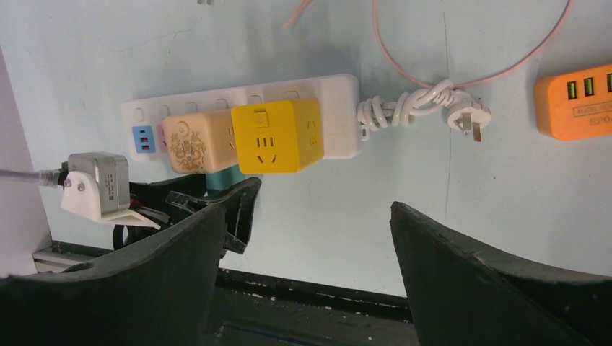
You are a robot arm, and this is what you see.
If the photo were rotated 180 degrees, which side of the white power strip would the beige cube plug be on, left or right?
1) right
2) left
1

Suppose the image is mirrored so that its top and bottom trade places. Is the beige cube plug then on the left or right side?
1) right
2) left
2

